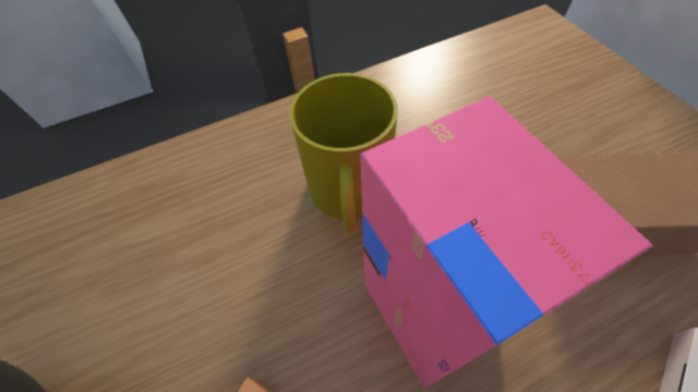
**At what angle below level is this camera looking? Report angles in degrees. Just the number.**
58

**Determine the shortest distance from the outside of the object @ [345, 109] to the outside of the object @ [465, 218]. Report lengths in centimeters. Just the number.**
3.0

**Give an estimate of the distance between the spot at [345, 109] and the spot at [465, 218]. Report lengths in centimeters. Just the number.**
22.4

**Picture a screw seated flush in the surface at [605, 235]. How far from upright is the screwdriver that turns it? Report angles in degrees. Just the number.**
0

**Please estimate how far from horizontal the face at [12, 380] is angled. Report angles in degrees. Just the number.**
82

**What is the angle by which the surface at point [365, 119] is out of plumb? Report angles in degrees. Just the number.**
0

